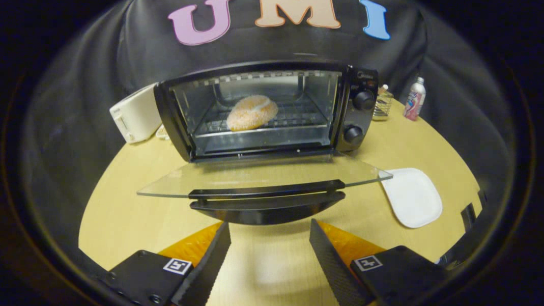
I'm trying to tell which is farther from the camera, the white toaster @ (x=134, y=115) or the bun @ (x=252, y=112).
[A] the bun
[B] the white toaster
B
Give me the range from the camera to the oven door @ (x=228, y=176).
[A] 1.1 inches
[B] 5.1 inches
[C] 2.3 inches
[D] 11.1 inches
D
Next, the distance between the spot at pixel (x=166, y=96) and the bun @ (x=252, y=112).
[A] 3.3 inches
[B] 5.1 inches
B
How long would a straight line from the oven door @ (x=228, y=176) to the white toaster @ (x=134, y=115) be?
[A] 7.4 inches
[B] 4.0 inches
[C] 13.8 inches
C
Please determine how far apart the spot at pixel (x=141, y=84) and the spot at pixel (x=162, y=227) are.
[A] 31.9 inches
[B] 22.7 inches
A
